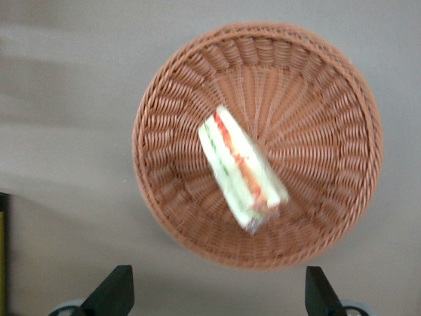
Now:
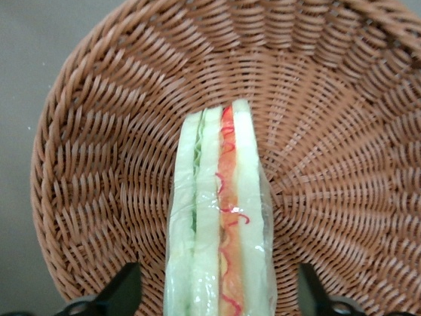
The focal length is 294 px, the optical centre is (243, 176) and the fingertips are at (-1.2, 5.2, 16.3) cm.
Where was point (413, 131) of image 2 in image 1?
[335, 95]
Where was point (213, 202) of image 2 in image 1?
[229, 158]
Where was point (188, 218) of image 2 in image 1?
[222, 171]
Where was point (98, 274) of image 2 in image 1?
[197, 233]
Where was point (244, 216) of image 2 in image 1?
[245, 157]
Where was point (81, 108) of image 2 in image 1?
[148, 153]
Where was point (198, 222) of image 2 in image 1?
[227, 169]
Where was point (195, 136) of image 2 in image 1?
[207, 135]
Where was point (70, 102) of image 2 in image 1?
[143, 152]
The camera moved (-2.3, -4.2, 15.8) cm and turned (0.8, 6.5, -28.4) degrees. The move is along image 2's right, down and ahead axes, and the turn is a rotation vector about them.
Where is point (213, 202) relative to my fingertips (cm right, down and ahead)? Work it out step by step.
Same point in image 1: (229, 158)
Lens distortion: small
Corrected for the turn = (229, 158) rotated by (-0.8, -6.5, 28.4) degrees = (206, 149)
Parallax in y = 149 - 202 = -53 px
Pixels from centre = 149 - 176 = -27 px
Depth = (focal length * move down - pixels from centre * move ahead) / parallax = (294 * (-4.2) - (-27) * 15.8) / (-53) = (-1234.8 - (-426.6)) / (-53) = -808.2 / (-53) = 15.2 cm
Right of the camera = (x - centre x) * depth / focal length = (213 - 243) * 15.2 / 294 = -1.6 cm
Down from the camera = (y - centre y) * depth / focal length = (202 - 176) * 15.2 / 294 = 1.3 cm
From the fingertips = (right, down, depth) - fingertips = (-1.6, 1.3, 15.2) - (-1.2, 5.2, 16.3) = (-0.4, -3.9, -1.1) cm
Is that point where the fingertips would close? no
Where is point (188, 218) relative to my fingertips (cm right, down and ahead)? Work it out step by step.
Same point in image 1: (222, 171)
Lens distortion: small
Corrected for the turn = (222, 171) rotated by (-0.8, -6.5, 28.4) degrees = (193, 157)
Parallax in y = 157 - 218 = -61 px
Pixels from centre = 157 - 176 = -19 px
Depth = (focal length * move down - pixels from centre * move ahead) / parallax = (294 * (-4.2) - (-19) * 15.8) / (-61) = (-1234.8 - (-300.2)) / (-61) = -934.6 / (-61) = 15.3 cm
Right of the camera = (x - centre x) * depth / focal length = (188 - 243) * 15.3 / 294 = -2.9 cm
Down from the camera = (y - centre y) * depth / focal length = (218 - 176) * 15.3 / 294 = 2.2 cm
From the fingertips = (right, down, depth) - fingertips = (-2.9, 2.2, 15.3) - (-1.2, 5.2, 16.3) = (-1.7, -3.0, -1.0) cm
Is that point where the fingertips would close? no
